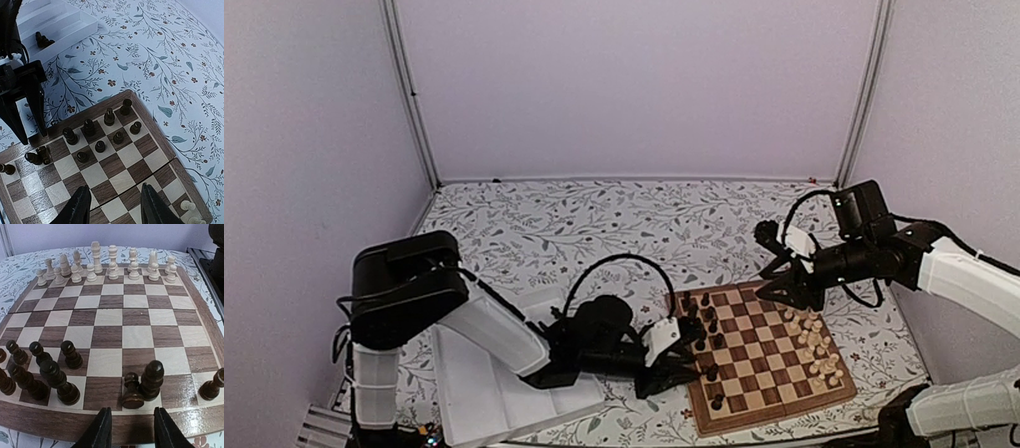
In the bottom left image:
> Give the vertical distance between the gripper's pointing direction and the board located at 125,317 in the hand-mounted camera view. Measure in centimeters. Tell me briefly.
3 cm up.
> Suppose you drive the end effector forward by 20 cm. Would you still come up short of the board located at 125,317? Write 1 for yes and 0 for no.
0
